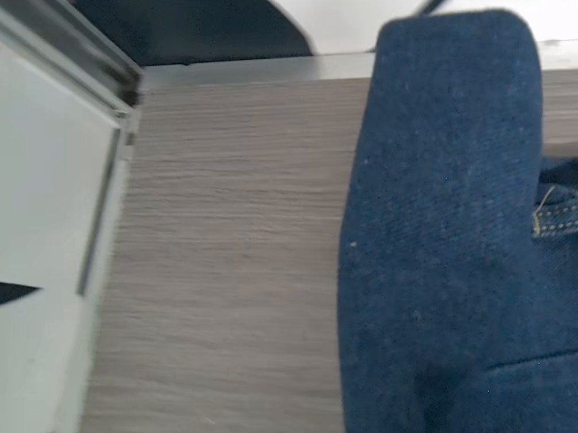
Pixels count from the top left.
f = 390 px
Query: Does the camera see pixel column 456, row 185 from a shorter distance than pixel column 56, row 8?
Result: yes
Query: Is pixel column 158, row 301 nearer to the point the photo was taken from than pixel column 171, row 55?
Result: yes
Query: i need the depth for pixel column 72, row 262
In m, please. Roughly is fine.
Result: 0.32m
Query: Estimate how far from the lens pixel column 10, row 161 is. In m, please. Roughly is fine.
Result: 0.30m
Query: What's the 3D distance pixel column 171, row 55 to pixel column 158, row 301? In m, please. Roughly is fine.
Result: 0.17m
